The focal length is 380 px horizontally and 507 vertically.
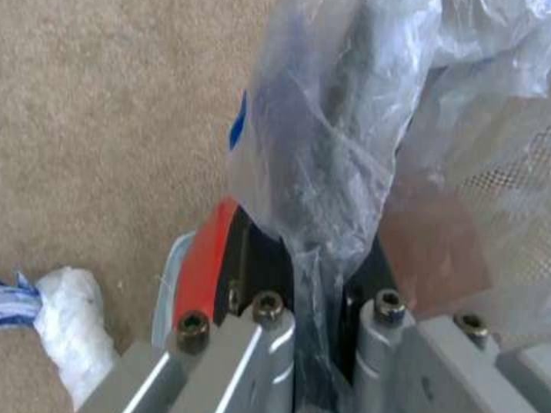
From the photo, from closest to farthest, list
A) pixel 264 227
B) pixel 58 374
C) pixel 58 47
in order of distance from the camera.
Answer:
pixel 264 227, pixel 58 374, pixel 58 47

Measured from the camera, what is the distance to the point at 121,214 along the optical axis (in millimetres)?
392

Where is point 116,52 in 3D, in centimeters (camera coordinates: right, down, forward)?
(-17.5, -12.7, 41.2)

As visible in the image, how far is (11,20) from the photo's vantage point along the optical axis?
1.284 ft

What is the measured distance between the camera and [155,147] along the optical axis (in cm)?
41.0

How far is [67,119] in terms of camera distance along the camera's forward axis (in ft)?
1.286

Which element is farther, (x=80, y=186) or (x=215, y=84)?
(x=215, y=84)

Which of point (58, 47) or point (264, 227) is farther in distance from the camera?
point (58, 47)

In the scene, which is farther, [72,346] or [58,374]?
[58,374]

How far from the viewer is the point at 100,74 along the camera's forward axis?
1.331ft

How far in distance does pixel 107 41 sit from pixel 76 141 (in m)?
0.090

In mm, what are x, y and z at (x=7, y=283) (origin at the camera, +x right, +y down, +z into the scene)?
(-262, 56, 359)

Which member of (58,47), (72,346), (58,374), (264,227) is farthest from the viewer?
(58,47)

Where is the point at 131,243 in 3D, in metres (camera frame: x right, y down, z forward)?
(-0.151, 0.029, 0.391)

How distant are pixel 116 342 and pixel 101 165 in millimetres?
139

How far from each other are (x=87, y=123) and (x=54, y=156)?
42 mm

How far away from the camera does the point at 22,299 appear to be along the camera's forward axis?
33.1cm

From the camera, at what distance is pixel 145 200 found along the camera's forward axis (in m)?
0.400

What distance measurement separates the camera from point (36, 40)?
395 mm

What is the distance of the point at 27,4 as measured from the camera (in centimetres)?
39.7

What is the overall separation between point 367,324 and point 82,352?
12.19 inches

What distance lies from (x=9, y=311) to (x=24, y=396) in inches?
2.71

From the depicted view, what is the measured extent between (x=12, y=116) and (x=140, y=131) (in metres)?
0.126
